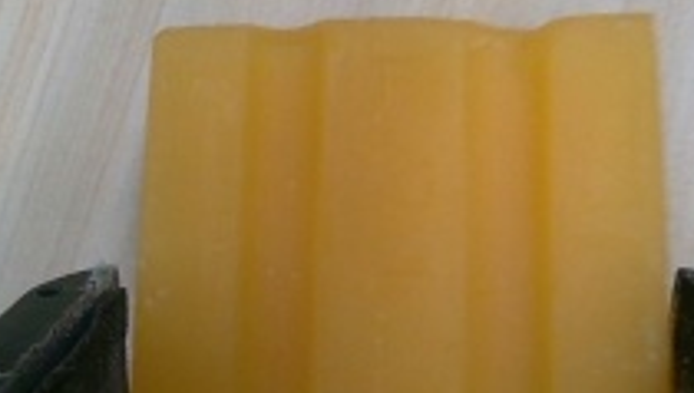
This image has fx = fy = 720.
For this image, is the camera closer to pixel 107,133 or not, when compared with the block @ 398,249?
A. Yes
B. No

B. No

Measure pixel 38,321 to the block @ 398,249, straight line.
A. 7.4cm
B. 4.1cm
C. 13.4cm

B. 4.1cm

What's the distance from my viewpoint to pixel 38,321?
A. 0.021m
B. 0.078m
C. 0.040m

B. 0.078m

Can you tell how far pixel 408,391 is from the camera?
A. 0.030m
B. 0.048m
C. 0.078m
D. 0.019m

C. 0.078m

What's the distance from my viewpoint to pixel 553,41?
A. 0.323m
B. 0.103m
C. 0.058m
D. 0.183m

B. 0.103m

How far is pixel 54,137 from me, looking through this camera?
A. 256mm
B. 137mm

B. 137mm

